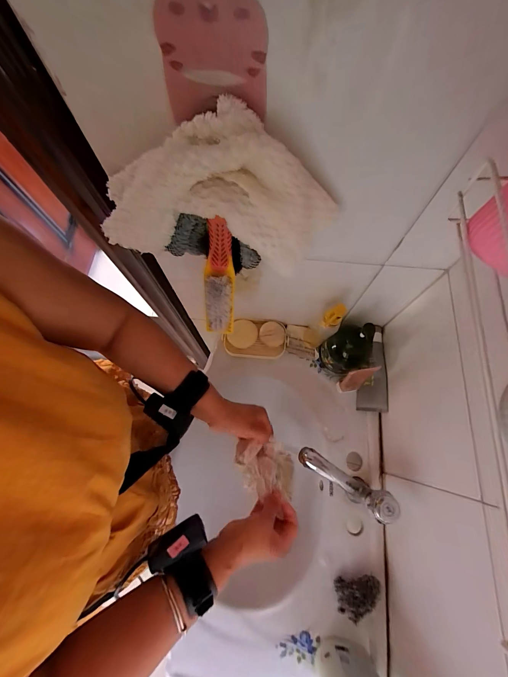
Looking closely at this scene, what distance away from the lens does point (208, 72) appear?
19.6 cm

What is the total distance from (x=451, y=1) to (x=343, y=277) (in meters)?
0.278

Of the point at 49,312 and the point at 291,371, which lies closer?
the point at 49,312

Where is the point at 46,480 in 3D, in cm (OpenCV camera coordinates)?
(-15.4, 10.6, 20.4)

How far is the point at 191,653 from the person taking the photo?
1.458 feet

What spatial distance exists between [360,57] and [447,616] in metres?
0.641

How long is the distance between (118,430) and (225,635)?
0.437 metres

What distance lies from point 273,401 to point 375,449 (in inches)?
8.38

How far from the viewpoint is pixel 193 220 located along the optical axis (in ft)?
0.861

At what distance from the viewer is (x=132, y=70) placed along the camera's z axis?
200mm

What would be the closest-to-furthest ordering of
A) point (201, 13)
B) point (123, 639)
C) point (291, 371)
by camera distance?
1. point (201, 13)
2. point (123, 639)
3. point (291, 371)

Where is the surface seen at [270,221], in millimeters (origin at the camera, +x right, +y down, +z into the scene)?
(15, -100, 235)

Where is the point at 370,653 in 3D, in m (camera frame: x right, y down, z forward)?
(0.183, 0.496, 0.433)

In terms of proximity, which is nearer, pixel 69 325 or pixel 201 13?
pixel 201 13

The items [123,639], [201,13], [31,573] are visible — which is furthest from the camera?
[123,639]

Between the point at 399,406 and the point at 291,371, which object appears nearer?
the point at 399,406

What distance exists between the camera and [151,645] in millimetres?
283

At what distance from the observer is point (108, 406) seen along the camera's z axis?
27.4cm

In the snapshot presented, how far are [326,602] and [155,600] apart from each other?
0.299 meters

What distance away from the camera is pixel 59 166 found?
0.904 feet

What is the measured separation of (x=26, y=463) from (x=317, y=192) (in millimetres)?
311

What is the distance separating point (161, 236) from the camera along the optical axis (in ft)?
0.846

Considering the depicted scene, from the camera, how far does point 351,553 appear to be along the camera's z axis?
47.5 cm
